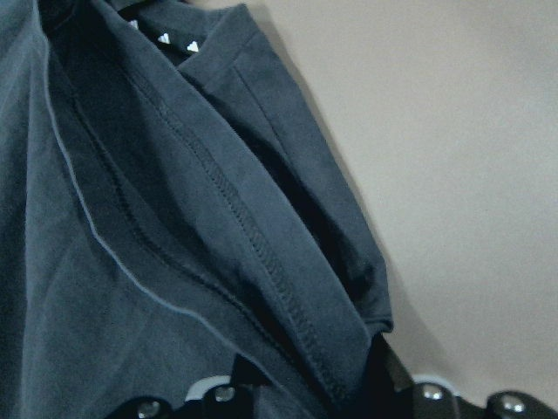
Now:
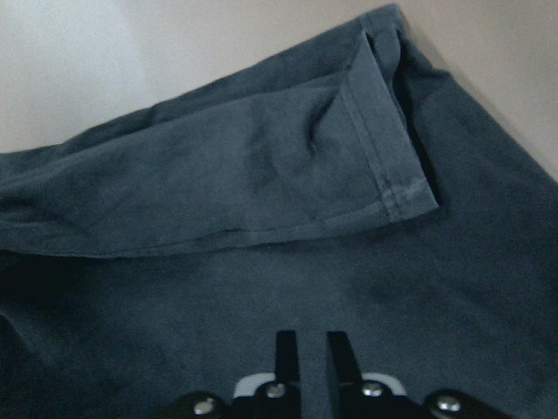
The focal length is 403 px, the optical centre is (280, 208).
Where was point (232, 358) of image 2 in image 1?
out of view
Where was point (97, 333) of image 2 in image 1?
out of view
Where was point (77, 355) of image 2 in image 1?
out of view
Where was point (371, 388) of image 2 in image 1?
on the gripper
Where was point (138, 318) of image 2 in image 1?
out of view
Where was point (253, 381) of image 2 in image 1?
on the gripper
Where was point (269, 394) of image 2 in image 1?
on the gripper
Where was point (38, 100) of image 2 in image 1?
out of view
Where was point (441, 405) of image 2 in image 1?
on the gripper
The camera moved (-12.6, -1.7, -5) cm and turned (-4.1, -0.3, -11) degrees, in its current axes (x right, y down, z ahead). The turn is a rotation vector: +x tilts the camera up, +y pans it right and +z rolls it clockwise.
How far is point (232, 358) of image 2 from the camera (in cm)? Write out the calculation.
Same point in image 1: out of view, so can't triangulate
Depth by eye ≈ 26.8 cm
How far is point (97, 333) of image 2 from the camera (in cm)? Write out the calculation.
Same point in image 1: out of view, so can't triangulate
Depth by eye ≈ 29.1 cm
